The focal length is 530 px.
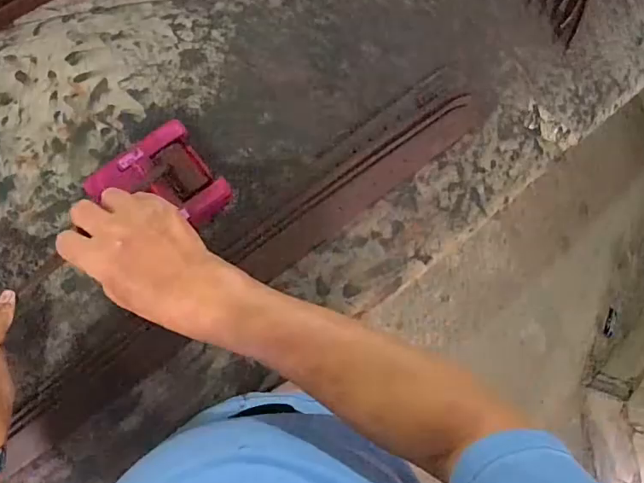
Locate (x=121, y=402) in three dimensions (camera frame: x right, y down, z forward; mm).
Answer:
(-197, 160, 476)

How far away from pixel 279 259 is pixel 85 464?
0.295 metres

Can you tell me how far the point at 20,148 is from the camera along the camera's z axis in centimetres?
46.5

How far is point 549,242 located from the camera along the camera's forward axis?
159.1 cm

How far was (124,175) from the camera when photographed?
459 mm

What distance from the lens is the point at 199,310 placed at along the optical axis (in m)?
0.358

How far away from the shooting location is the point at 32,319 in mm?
458

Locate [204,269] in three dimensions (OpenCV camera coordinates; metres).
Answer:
(-0.084, 0.020, 0.371)

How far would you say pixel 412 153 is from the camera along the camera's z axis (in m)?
0.601

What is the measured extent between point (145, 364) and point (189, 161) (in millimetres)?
207

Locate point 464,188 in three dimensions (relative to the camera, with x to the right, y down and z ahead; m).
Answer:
(0.175, -0.069, 0.618)

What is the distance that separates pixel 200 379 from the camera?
50.3cm

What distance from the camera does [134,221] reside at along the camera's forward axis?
356 millimetres

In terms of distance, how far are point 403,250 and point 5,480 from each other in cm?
50.3

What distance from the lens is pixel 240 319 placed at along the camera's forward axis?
1.172 ft
